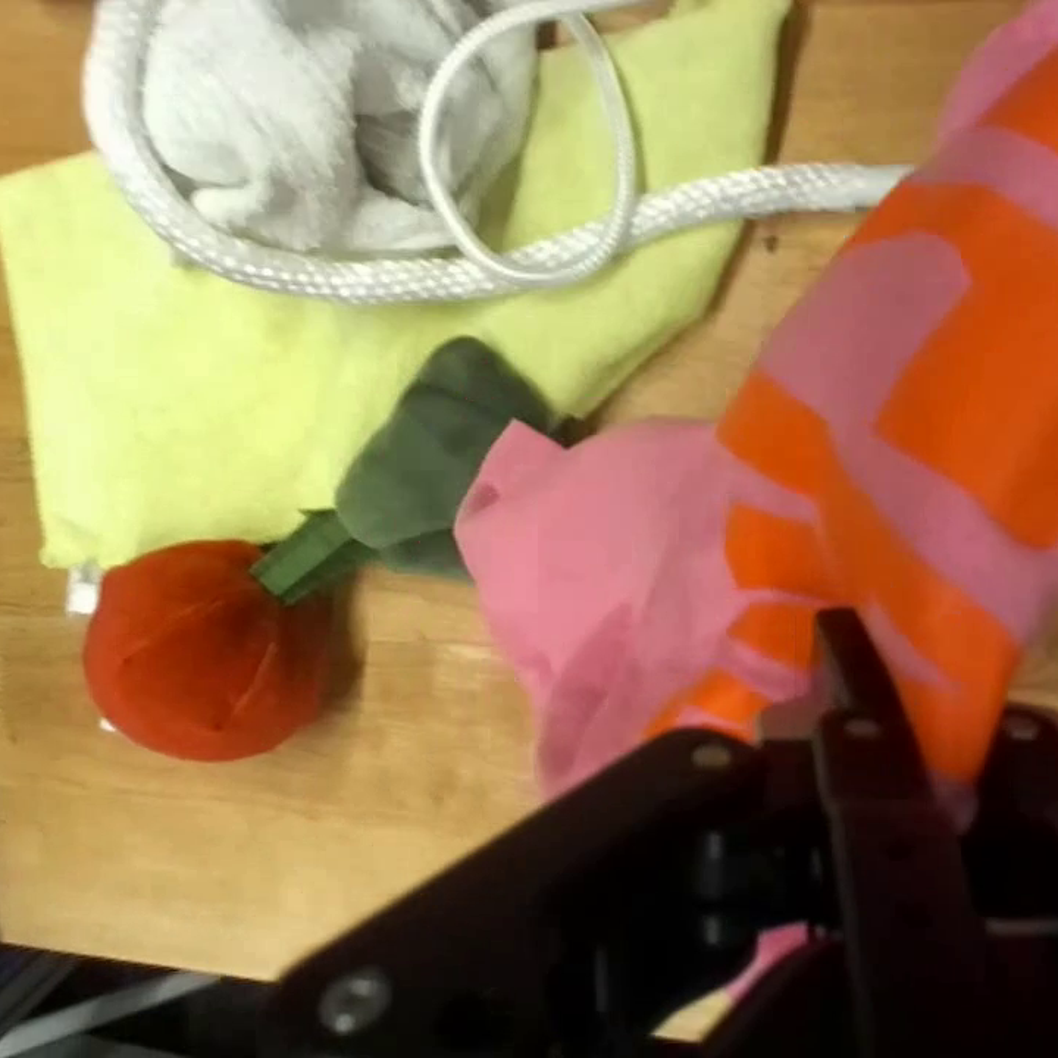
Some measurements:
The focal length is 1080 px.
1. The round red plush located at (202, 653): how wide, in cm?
10.1 centimeters.
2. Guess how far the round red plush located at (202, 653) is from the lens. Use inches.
14.1 inches.
